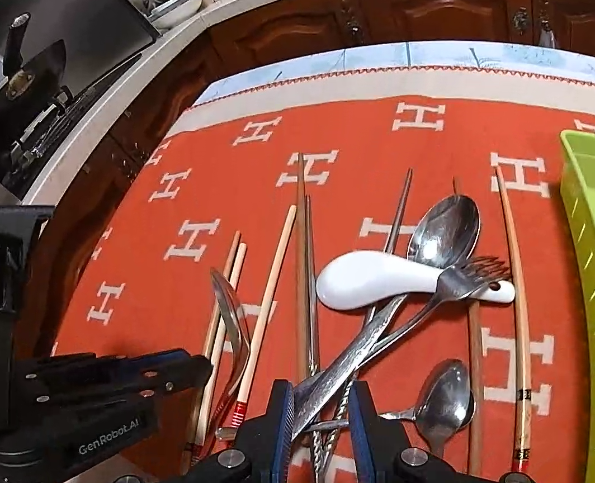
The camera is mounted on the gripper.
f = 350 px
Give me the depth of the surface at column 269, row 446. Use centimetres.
7.8 centimetres.
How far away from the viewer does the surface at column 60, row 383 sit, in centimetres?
14.8 centimetres.
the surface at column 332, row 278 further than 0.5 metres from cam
No.
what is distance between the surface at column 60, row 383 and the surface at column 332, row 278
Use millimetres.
175 millimetres.
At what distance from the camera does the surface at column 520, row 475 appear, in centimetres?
5.5 centimetres.
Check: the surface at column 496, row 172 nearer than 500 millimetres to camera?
Yes.
